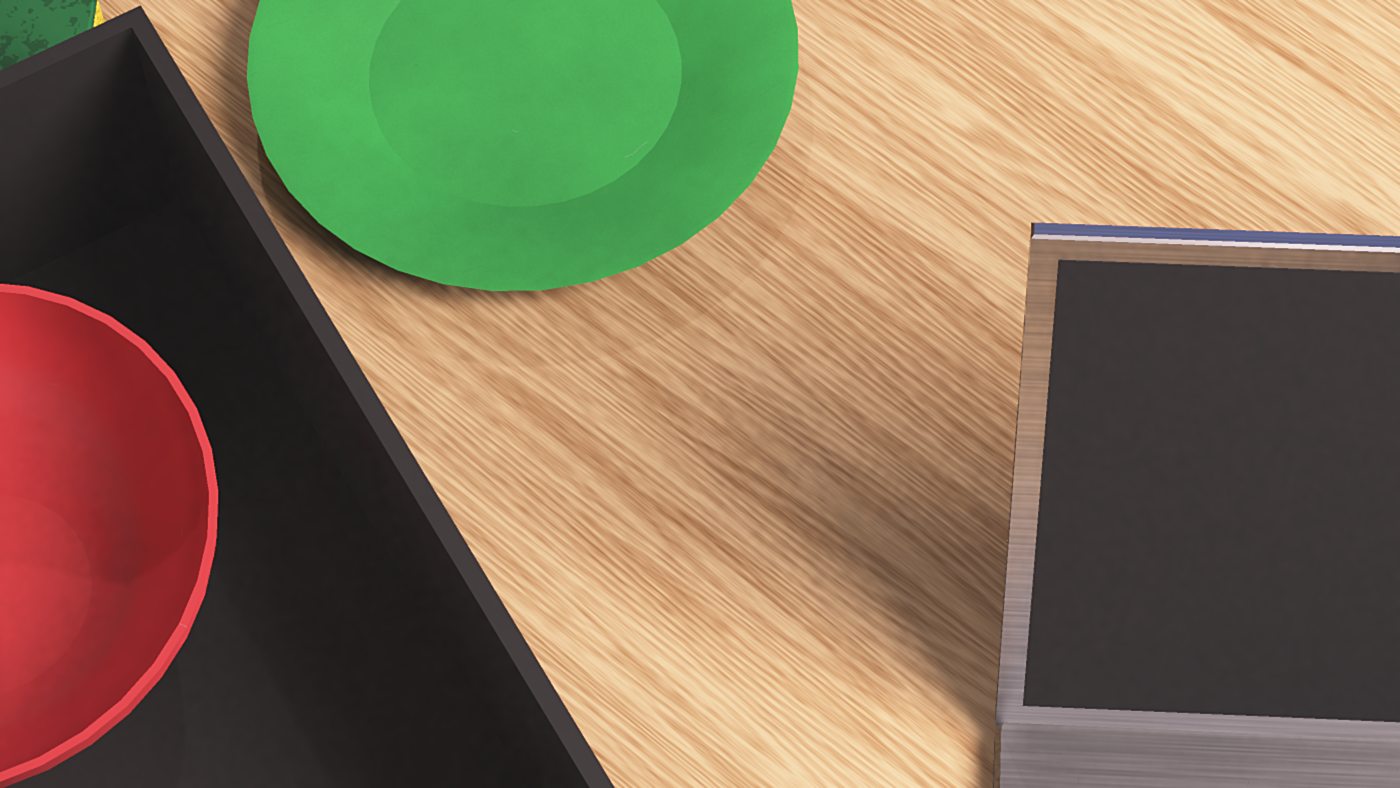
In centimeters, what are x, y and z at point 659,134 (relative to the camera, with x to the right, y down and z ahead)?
(-1.6, -10.0, 143.0)

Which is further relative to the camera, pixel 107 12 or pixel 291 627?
pixel 107 12

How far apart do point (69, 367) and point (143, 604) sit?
0.088m

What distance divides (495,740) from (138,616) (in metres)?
0.141

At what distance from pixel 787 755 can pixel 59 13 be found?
0.406m

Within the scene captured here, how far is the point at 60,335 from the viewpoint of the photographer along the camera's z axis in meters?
1.263

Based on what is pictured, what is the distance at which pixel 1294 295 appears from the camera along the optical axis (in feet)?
3.819

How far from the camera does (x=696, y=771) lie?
4.283ft

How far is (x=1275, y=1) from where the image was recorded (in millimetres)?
1458

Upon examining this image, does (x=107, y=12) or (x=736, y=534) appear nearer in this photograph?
(x=736, y=534)

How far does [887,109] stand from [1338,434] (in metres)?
0.299

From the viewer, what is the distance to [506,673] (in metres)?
1.222

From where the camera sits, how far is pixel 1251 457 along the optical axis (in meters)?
1.210

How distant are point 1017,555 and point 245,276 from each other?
0.309 meters

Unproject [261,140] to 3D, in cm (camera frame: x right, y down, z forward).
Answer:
(-16.8, -9.7, 141.6)

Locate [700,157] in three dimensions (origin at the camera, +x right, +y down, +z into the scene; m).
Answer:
(0.000, -0.091, 1.416)

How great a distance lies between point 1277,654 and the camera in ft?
4.160

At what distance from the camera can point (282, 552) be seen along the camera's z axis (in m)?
1.347

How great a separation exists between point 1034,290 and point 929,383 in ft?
0.695

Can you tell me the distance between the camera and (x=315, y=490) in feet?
4.460
